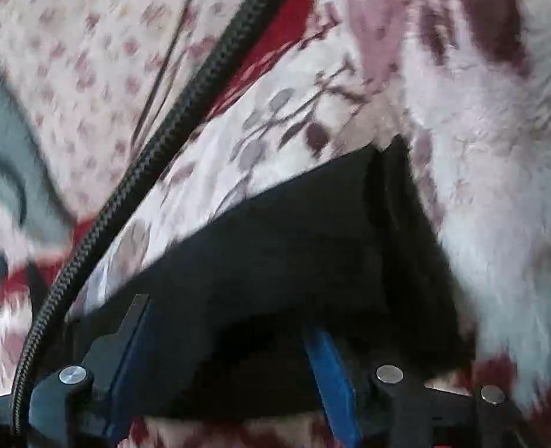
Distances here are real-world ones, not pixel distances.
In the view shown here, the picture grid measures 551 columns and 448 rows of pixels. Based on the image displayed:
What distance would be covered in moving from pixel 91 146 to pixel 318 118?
49.7 cm

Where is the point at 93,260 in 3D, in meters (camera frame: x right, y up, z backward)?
(-0.035, -0.007, -0.063)

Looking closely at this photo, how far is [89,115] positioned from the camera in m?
0.540

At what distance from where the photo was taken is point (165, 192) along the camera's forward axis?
0.375 metres

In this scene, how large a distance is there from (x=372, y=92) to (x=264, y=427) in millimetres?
197

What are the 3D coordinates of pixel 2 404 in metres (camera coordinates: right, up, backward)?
(-0.066, -0.047, -0.062)

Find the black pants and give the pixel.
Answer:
[279,253]

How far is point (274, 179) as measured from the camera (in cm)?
23.6

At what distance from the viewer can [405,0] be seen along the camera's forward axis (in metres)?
0.103

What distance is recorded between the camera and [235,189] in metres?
0.264

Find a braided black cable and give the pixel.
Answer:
(221, 48)

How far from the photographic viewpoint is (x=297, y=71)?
0.284 meters

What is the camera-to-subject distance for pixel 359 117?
0.212 metres

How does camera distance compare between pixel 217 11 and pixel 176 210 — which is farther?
pixel 217 11

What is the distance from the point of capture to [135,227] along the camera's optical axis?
39.3 cm

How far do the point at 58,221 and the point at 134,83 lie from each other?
0.389 metres

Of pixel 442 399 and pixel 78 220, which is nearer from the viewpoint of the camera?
pixel 442 399

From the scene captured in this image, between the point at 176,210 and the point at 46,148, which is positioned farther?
the point at 46,148

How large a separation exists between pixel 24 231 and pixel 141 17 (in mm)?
675
